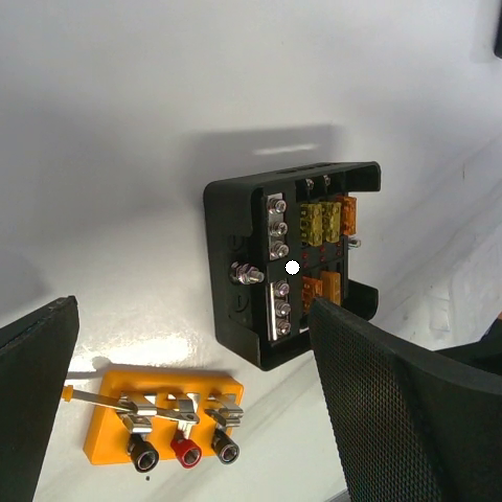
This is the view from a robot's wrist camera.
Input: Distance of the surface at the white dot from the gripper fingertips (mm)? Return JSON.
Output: {"value_mm": 67}
